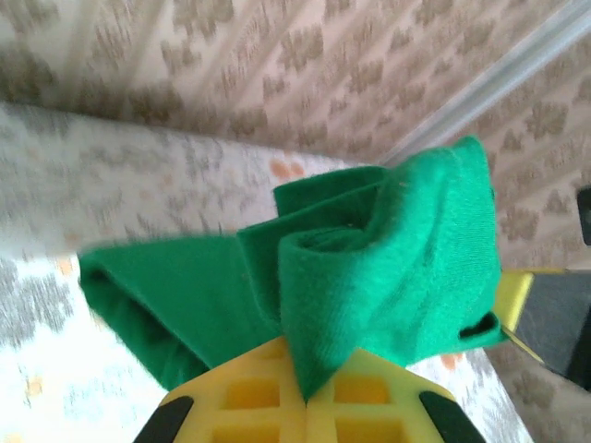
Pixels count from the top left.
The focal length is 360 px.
The range from the camera to the spot at [200, 382] is 7 cm.
The spot at [416, 37] sits 52 cm from the camera.
Of the spot at [8, 173] and the spot at [178, 196], the more remote from the camera is the spot at [178, 196].
The range from the camera to the spot at [256, 142] is 60 cm.
Looking through the camera, the spot at [231, 132] is about 55 cm away.
Along the camera's viewing axis, the spot at [524, 267] is 67 cm out.
